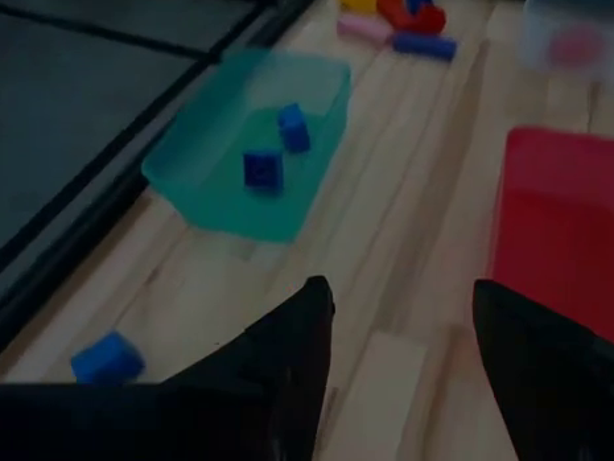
depth reading for the blue block at pixel (x=263, y=161): 0.378 m
the blue block at pixel (x=263, y=161)_width: 0.035 m
the teal tub at pixel (x=225, y=124) depth from viewpoint: 0.435 m
